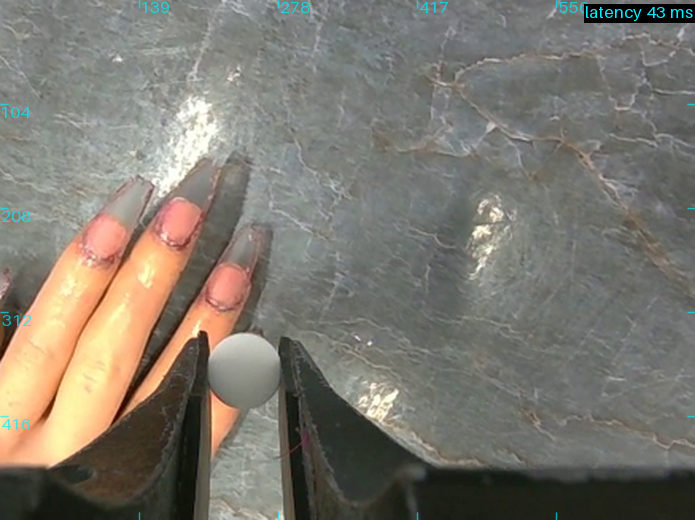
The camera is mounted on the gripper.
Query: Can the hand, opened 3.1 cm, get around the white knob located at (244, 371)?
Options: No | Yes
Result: Yes
